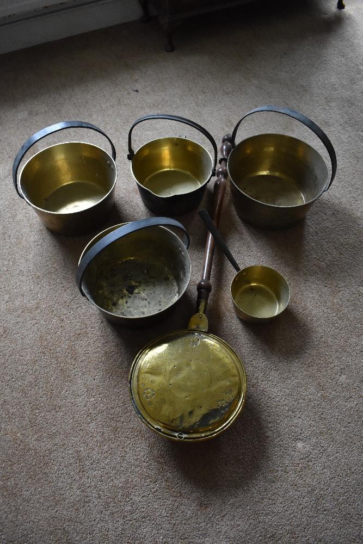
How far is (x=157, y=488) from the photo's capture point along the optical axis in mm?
1132

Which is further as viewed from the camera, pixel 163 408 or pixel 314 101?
pixel 314 101

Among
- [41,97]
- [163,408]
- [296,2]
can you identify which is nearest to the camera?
[163,408]

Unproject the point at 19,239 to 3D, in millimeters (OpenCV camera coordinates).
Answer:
(-646, -132, 1604)

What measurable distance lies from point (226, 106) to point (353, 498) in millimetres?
1760

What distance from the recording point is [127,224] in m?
1.11

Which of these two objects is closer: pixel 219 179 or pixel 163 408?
pixel 163 408

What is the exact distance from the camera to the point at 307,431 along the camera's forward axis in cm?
121

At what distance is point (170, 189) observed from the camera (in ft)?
5.52

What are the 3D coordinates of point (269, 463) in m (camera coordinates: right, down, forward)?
(0.26, 0.56, 1.16)

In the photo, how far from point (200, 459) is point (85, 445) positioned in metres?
0.34

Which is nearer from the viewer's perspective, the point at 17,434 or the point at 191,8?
the point at 17,434

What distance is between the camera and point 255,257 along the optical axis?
1553 mm

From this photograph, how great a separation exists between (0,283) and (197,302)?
75 centimetres

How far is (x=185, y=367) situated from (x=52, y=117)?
4.90 ft

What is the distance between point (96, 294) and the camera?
138 centimetres

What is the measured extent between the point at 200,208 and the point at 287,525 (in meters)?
1.14

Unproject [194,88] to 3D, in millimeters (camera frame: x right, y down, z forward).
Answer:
(66, -969, 2123)

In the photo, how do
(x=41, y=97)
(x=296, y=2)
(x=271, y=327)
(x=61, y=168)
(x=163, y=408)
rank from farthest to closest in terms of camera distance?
1. (x=296, y=2)
2. (x=41, y=97)
3. (x=61, y=168)
4. (x=271, y=327)
5. (x=163, y=408)

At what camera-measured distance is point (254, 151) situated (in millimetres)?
1686

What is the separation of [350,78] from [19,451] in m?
2.37

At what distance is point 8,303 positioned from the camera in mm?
1452

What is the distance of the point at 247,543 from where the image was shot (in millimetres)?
1058
